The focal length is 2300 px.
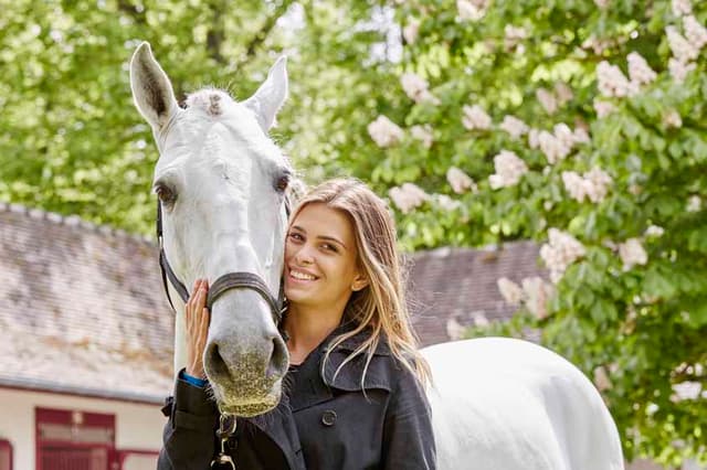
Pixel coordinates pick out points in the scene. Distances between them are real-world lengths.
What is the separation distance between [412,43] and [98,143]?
1611cm

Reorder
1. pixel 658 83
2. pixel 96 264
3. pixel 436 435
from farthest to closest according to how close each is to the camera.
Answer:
pixel 96 264
pixel 658 83
pixel 436 435

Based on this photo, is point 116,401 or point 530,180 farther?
point 116,401

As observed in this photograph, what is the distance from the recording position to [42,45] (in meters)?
36.8

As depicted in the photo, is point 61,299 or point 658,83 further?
point 61,299

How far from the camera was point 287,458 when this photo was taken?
554 centimetres

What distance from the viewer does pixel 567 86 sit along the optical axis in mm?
17258

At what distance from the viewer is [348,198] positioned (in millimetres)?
6084

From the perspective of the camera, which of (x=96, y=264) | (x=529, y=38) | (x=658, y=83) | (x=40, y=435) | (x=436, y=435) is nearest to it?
(x=436, y=435)

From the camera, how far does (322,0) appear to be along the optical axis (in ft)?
122

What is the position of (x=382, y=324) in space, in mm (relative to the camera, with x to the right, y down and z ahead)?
(78, 238, 6087)

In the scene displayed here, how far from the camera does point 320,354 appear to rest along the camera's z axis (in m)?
5.91

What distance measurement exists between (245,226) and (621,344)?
1017 centimetres

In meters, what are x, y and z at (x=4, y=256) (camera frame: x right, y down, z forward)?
(-4.36, 0.27, 28.76)

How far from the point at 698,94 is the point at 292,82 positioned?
21.9 metres

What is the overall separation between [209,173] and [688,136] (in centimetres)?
883

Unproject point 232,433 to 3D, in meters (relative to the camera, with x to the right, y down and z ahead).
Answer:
(-0.29, 0.48, 5.56)

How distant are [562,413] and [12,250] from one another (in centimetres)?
2110

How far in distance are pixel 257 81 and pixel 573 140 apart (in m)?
18.6

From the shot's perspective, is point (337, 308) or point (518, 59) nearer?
point (337, 308)

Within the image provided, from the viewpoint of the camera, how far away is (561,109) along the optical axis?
1739 cm

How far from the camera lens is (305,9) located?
37212 mm

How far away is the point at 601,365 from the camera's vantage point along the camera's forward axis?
1567 cm
